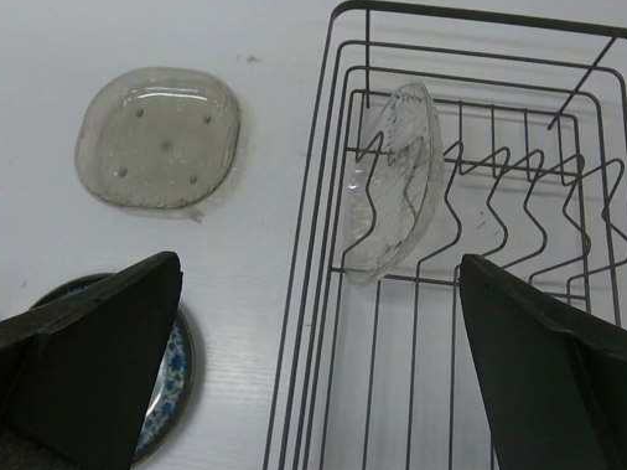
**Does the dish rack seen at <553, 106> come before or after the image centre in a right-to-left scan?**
Before

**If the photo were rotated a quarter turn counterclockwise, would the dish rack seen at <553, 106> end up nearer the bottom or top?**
Top

